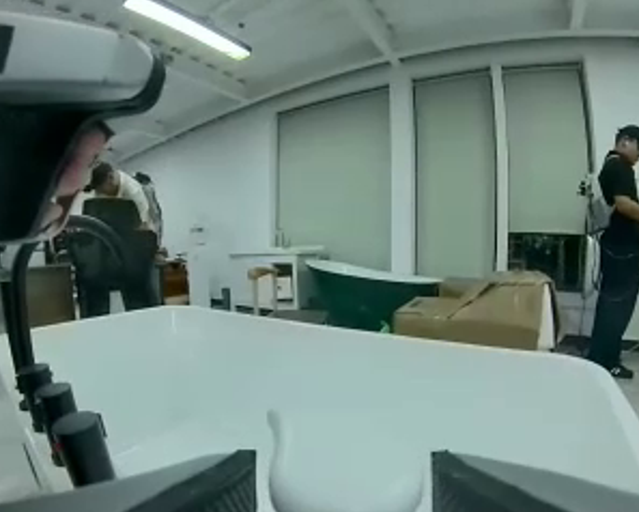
1. Depth to the spot at (x=534, y=155), please. In centimeters, please. Write numbers in words.
Two hundred fifty-eight centimetres.
2. What is the depth value of the spot at (x=381, y=110) (centimeters)? Write numbers in words.
Three hundred thirty-seven centimetres.
3. How far does the camera sit from the spot at (x=302, y=136) (centimeters)? Write numbers in words.
Three hundred ninety-two centimetres.
4. Relative to the camera, is the spot at (x=295, y=194) nearer than the spot at (x=622, y=461)? (Y/N)
N.
5. Please report the distance between the lens and the spot at (x=569, y=125). In centimeters, please. Write numbers in words.
Two hundred forty centimetres.
6. Estimate the camera's range to the spot at (x=257, y=69). In centimeters, please. Write numbers in words.
Three hundred sixty-two centimetres.
7. Find the distance between the spot at (x=257, y=69) and the spot at (x=622, y=461). In centimeters, please. Write numbers in words.
Four hundred thirty centimetres.
